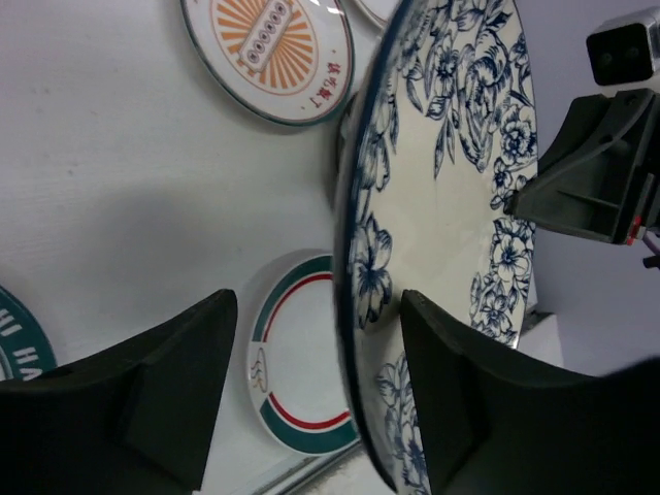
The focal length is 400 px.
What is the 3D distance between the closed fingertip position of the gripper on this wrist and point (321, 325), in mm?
282

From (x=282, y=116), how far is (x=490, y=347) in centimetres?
35.5

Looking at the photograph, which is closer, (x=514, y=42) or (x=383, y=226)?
(x=383, y=226)

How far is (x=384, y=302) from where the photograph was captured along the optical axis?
0.14 meters

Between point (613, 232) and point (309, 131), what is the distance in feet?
0.95

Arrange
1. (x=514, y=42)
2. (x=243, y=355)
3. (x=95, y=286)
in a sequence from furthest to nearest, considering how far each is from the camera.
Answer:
(x=243, y=355) > (x=95, y=286) > (x=514, y=42)

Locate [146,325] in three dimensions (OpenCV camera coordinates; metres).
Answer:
(-0.145, 0.056, 0.313)

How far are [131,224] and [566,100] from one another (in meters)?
0.74

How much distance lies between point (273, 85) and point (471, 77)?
0.867ft

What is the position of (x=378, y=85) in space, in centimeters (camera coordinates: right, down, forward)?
(1.3, -4.8, 11.5)

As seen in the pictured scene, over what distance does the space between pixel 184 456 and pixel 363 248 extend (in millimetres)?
74

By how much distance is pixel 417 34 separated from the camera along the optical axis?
132 mm

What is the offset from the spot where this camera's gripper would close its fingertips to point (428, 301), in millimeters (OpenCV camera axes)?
(36, -1, -22)

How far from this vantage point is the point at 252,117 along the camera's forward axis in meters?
0.38

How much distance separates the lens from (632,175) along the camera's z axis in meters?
0.26

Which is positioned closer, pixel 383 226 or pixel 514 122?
pixel 383 226

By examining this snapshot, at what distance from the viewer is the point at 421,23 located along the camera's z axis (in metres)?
0.13

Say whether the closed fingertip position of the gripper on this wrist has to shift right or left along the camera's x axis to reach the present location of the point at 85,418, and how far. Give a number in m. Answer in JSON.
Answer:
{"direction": "left", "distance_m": 0.031}

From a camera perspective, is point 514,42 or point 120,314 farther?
point 120,314

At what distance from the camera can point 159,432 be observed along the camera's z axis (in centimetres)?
8.5

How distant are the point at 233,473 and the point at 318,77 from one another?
1.310ft

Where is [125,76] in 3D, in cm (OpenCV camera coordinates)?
(-16.2, -13.8, 31.2)

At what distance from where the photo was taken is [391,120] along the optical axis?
131 mm

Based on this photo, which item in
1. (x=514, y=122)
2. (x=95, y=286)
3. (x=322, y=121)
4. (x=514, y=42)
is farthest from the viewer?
(x=322, y=121)

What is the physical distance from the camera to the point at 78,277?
28.5 cm

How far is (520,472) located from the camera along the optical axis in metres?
0.06

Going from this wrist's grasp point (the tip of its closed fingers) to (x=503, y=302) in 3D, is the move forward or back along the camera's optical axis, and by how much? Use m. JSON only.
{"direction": "forward", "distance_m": 0.094}
